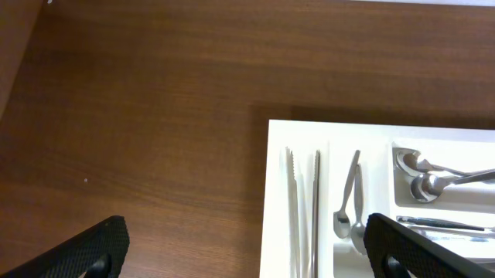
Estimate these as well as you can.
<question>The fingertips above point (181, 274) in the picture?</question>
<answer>Yes</answer>
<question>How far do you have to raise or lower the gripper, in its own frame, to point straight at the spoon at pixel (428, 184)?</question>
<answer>Down 6.0 in</answer>
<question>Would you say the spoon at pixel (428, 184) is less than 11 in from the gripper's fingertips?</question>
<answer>No</answer>
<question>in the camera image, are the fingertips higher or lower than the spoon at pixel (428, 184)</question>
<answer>Lower</answer>
